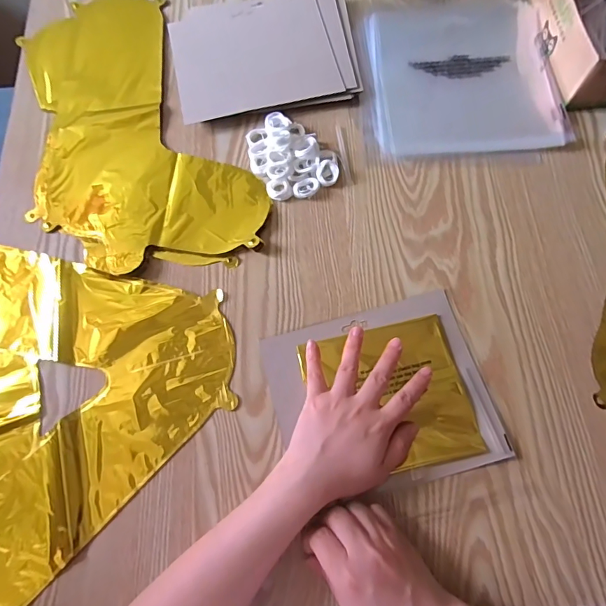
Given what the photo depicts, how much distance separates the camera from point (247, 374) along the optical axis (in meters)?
0.418

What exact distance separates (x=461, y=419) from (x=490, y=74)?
16.13 inches

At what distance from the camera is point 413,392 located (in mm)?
384

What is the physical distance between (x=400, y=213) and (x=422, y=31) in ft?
0.881

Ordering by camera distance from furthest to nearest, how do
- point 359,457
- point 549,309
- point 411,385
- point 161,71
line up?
point 161,71 > point 549,309 > point 411,385 > point 359,457

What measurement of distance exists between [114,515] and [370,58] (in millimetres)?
572

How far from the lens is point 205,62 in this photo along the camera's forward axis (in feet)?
1.747

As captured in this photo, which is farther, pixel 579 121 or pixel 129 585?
pixel 579 121

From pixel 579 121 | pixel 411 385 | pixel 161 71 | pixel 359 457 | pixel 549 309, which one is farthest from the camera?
pixel 161 71

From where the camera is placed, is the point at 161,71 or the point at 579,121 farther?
the point at 161,71

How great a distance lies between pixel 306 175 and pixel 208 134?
0.136 meters

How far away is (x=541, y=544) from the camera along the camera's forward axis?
0.360 m

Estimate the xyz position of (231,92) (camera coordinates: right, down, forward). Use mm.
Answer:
(-86, -257, 520)

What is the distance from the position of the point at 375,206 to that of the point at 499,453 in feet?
0.898

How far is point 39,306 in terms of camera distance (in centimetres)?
44.6

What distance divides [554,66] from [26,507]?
72.8 centimetres

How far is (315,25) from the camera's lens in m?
0.542

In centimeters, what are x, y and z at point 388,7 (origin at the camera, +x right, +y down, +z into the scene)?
(11.4, -39.5, 56.7)

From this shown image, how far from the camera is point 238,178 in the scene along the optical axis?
48.8 centimetres

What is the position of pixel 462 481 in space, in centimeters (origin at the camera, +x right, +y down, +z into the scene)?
(14.0, 15.6, 37.8)

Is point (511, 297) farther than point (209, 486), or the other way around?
point (511, 297)

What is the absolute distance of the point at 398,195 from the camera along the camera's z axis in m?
0.475

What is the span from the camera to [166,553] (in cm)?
37.2
